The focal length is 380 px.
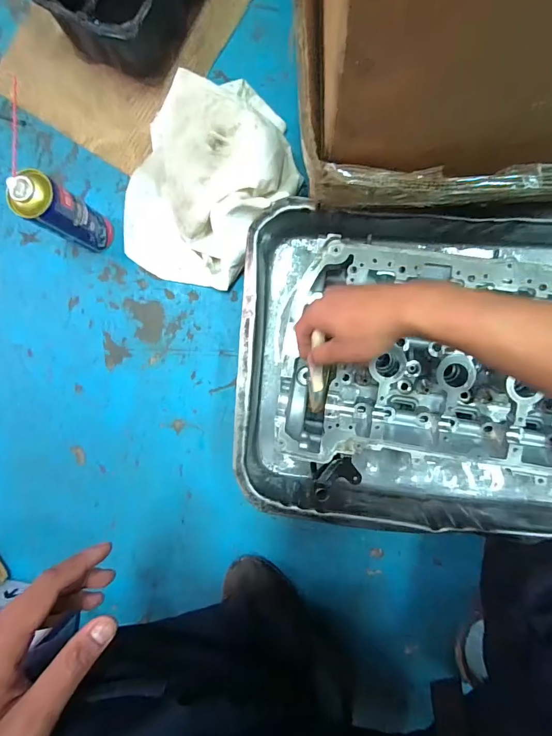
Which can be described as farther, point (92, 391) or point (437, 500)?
point (92, 391)

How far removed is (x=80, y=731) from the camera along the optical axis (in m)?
0.253

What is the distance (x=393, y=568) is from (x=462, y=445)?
0.276 metres

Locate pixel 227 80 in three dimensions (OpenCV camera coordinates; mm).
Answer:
(-79, -468, 624)

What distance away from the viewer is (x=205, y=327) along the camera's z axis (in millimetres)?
639

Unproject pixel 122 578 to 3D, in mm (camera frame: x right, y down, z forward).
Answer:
(-262, 359, 654)

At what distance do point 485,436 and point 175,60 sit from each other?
0.761m

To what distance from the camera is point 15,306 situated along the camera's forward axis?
671mm

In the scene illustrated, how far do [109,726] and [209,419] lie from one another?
16.05 inches

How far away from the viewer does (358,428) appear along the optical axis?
1.683 feet

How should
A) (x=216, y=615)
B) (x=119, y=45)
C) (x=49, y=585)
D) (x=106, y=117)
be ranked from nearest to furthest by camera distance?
(x=49, y=585), (x=216, y=615), (x=119, y=45), (x=106, y=117)

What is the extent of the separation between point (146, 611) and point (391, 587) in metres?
0.411

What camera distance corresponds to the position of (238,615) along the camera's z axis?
0.492 meters

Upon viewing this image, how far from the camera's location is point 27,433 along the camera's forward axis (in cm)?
69.0

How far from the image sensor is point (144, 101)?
640mm

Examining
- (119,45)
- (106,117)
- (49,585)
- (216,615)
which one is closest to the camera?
(49,585)

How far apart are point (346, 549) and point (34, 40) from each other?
101.1cm

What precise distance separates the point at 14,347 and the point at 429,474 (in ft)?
2.409

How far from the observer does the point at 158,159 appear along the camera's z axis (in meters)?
0.601

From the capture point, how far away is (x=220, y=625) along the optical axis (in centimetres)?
47.9

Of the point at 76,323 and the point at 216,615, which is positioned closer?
the point at 216,615

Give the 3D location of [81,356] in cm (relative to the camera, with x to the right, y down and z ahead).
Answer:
(-33.3, -2.0, 65.7)

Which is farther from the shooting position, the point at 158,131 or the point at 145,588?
the point at 145,588
